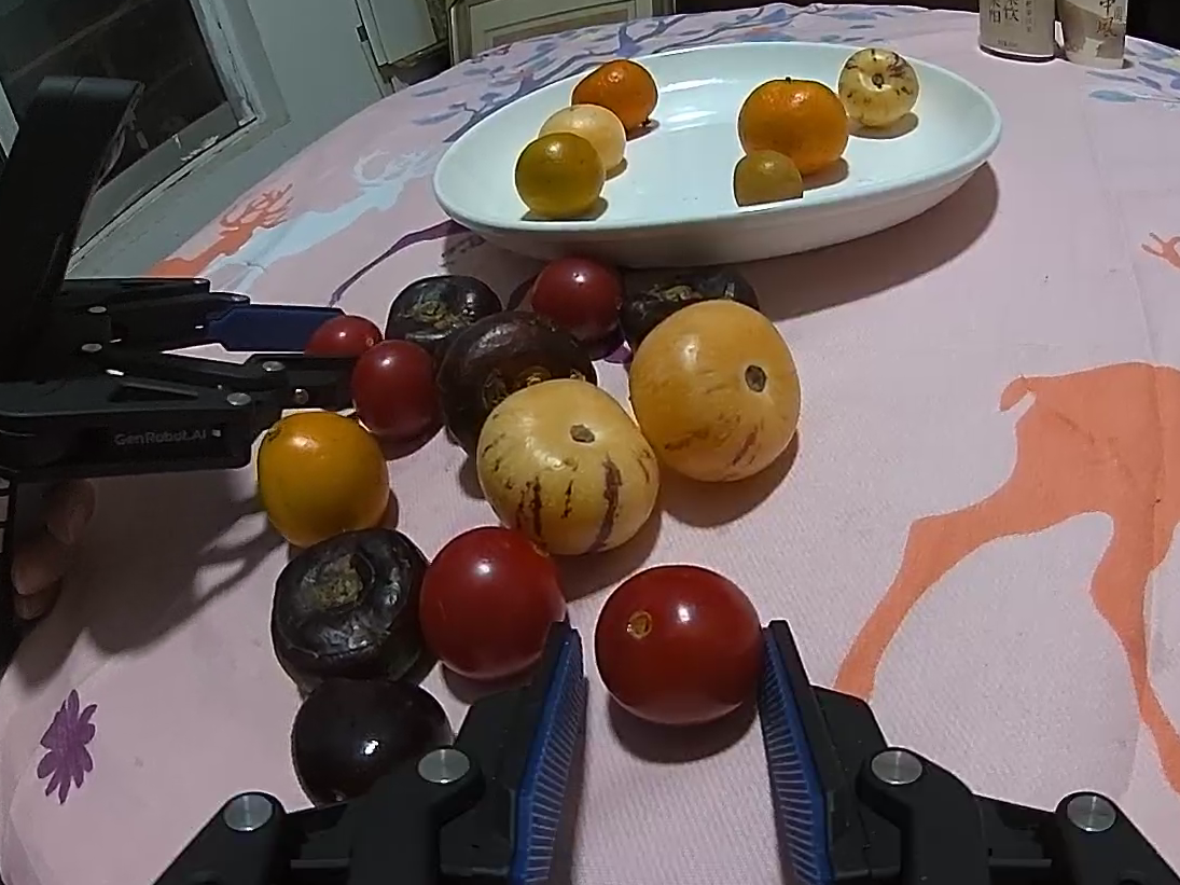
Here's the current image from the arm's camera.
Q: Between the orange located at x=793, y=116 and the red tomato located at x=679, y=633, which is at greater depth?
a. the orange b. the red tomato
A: a
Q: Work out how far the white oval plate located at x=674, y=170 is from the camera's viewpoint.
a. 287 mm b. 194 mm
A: a
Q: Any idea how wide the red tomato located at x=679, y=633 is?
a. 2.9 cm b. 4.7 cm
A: a
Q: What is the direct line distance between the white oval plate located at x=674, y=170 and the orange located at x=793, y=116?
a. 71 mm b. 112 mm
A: a
